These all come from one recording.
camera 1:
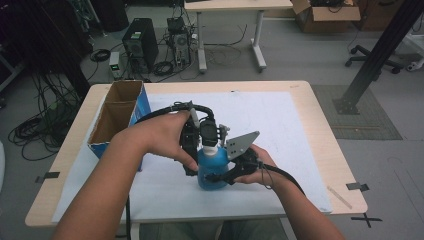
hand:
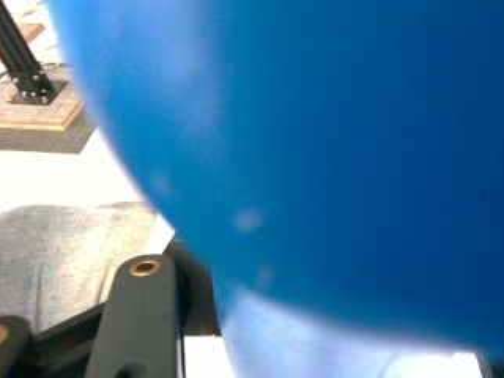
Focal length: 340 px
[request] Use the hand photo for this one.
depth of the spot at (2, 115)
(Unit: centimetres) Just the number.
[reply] 141.5
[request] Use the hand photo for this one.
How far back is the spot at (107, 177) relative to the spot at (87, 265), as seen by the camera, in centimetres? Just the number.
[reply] 87.4
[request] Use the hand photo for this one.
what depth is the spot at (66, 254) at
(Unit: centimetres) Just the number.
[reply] 32.8
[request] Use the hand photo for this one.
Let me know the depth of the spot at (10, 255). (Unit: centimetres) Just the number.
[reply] 32.4
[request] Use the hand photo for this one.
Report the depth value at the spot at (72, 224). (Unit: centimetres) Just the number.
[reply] 35.4
